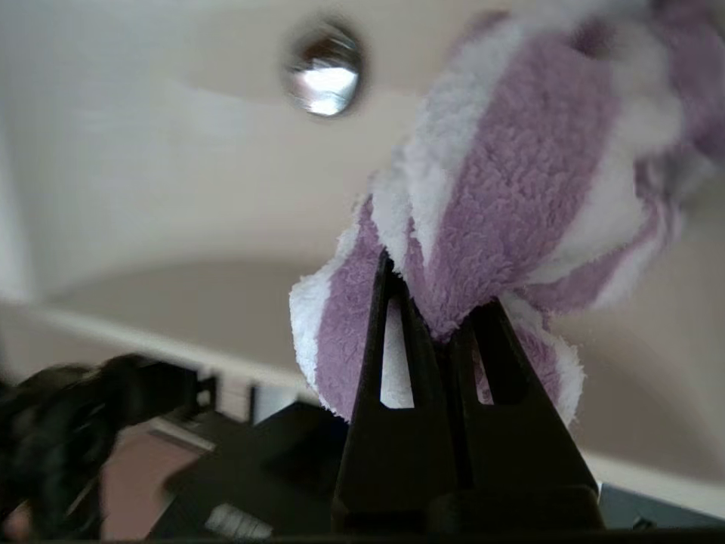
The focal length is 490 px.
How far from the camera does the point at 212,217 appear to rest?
527mm

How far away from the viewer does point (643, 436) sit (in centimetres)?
22.9

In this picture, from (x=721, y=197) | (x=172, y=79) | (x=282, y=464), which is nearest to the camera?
(x=721, y=197)

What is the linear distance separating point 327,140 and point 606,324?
0.892ft

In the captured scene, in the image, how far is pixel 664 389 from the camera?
9.55 inches

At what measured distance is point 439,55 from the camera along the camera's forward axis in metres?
0.343

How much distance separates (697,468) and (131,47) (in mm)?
553

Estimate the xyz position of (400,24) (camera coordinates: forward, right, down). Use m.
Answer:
(0.358, 0.029, -0.183)

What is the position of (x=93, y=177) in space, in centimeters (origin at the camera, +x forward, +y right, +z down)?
(50.6, -27.0, -9.5)

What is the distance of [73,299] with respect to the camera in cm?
50.4

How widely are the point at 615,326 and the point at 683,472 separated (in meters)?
0.086

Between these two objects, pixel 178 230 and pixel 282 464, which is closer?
pixel 282 464

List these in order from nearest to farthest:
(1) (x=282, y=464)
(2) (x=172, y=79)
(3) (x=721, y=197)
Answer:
(3) (x=721, y=197) → (1) (x=282, y=464) → (2) (x=172, y=79)

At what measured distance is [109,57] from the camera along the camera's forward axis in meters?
0.480

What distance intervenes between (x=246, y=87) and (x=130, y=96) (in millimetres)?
129

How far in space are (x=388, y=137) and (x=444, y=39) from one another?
0.082 metres

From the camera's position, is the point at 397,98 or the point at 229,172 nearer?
the point at 397,98

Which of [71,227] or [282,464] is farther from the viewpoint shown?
[71,227]

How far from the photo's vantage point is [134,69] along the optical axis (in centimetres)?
48.8

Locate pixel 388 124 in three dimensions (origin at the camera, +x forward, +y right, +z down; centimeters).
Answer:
(38.3, 2.1, -11.6)

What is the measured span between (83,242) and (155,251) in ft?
0.219

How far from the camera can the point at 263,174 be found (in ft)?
1.572

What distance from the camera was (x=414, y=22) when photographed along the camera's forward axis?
351 millimetres
